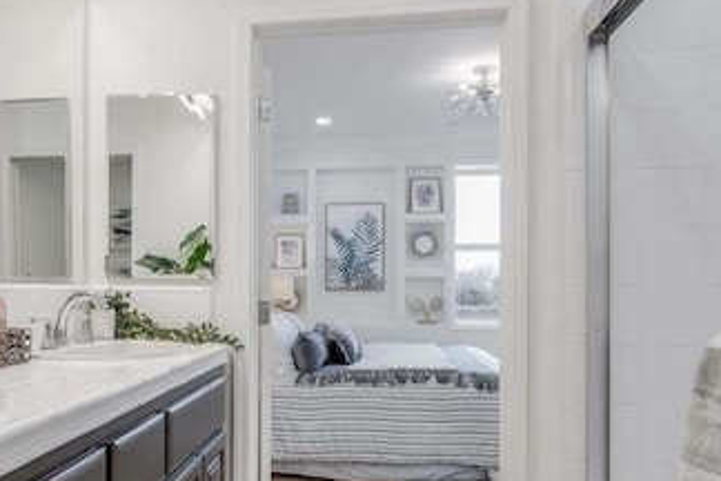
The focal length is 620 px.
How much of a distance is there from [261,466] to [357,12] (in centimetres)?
155

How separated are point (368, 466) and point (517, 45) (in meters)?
2.19

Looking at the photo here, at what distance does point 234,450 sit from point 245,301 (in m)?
0.50

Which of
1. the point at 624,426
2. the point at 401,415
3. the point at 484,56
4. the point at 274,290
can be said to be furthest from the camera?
the point at 274,290

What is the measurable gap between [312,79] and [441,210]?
193 centimetres

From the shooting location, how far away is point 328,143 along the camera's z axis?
577cm

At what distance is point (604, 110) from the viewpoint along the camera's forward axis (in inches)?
73.0

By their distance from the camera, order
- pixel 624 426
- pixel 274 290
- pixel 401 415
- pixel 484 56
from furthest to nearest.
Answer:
pixel 274 290 → pixel 484 56 → pixel 401 415 → pixel 624 426

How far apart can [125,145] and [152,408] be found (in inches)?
45.9

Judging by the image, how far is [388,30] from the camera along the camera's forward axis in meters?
2.22

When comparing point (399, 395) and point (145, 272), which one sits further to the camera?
point (399, 395)

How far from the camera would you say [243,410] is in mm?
1988

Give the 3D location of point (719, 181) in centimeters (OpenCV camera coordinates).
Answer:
(91, -14, 177)

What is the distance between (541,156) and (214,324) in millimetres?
1151

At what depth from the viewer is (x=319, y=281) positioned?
18.6 feet

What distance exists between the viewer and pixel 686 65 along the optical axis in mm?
1813

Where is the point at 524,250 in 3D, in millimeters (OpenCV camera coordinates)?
(493, 41, 2022)

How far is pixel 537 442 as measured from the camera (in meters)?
1.92

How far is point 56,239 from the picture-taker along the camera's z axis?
1.97 meters

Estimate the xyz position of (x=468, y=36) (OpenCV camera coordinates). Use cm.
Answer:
(57, -112, 375)

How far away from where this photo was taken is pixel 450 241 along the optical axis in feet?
18.6

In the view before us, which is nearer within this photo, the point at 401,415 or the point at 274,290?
the point at 401,415
